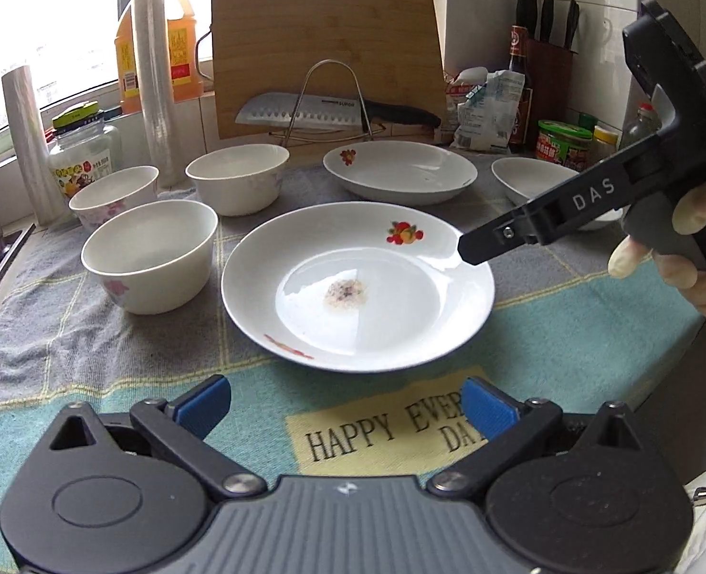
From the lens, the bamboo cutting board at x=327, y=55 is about 43.6 centimeters away.
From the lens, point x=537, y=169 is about 44.6 centimeters away.
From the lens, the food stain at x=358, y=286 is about 26.5 centimeters away.
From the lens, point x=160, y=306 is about 22.5 centimeters away.
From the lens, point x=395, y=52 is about 46.5 centimeters away.
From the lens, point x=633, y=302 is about 25.7 centimeters away.
